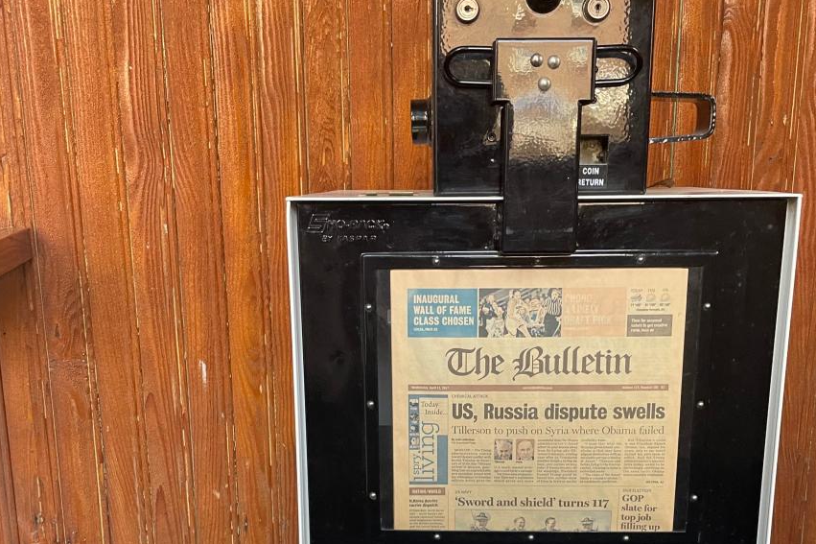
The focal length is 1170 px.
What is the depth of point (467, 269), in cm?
117.6
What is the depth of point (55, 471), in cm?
164.1
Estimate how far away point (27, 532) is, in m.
1.653
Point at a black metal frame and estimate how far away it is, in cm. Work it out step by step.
Location: (599, 239)
Opposite edges: (309, 405), (769, 375)
Apparent size = √((769 − 309)² + (405 − 375)²) = 461 px
Physical size ≈ 47.5 cm
Depth = focal length × physical size ÷ apparent size = 1170 × 47.5 ÷ 461 = 120.6 cm
